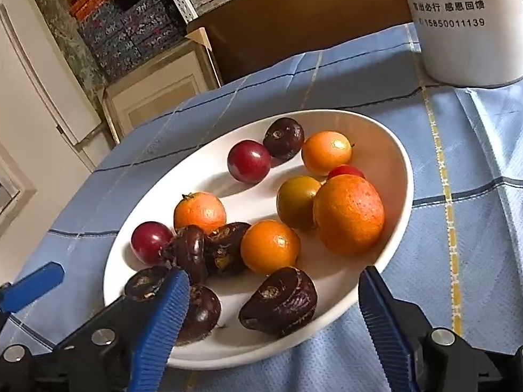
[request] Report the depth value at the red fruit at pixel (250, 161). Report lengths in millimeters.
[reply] 293 mm
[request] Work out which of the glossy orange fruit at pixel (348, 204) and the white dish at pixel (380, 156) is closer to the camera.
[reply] the glossy orange fruit
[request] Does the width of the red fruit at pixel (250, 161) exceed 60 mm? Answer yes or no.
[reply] no
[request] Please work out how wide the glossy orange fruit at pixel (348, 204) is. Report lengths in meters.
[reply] 0.040 m
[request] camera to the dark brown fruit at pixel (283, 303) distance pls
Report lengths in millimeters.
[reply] 161 mm
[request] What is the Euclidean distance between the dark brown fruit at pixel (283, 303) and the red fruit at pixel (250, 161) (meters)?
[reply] 0.158 m
